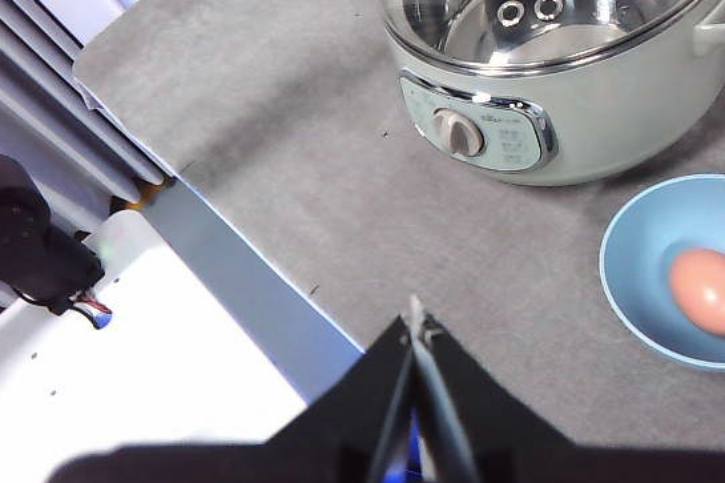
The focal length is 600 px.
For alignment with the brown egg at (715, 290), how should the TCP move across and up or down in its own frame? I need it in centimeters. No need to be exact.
right: 18; down: 10
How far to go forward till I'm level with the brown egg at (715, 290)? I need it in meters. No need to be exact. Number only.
0.20
